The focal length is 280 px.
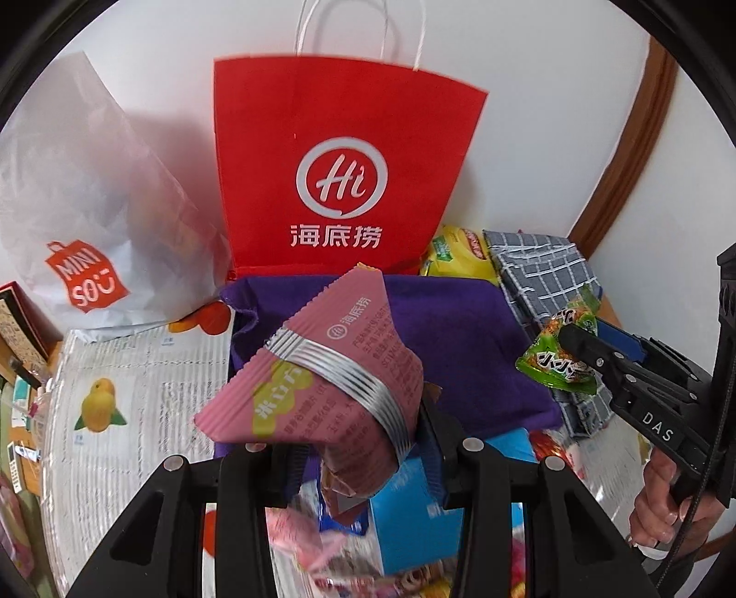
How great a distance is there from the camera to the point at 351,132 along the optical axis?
19.9 centimetres

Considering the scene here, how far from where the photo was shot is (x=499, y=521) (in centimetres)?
4.5

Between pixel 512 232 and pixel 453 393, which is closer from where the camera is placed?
pixel 453 393

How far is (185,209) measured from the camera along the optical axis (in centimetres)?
23.7

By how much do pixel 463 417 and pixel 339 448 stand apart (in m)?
0.241

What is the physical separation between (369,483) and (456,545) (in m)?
0.141

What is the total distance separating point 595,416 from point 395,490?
28.4 cm

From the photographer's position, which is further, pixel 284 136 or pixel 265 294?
pixel 265 294

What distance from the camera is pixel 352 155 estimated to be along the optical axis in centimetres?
21.7

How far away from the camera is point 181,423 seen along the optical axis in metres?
0.218

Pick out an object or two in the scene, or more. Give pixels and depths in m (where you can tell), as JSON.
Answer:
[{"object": "purple towel", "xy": [460, 331], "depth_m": 0.339}, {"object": "white Miniso bag", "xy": [78, 221]}, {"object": "pink snack packet", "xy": [322, 377], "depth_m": 0.073}, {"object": "fruit-print tablecloth", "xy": [120, 391]}, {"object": "red paper bag", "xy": [341, 161], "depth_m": 0.220}]

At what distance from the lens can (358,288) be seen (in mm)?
99

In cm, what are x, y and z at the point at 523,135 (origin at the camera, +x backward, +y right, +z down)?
(-31.7, 24.7, -28.5)

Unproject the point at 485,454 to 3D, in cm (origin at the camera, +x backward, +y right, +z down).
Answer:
(-6.9, 3.4, 3.8)

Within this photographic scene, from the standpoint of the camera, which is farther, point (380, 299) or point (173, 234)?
point (173, 234)

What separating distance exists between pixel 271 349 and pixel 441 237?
36.3 cm

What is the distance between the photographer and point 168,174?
0.211 meters

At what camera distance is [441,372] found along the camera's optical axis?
30.1cm
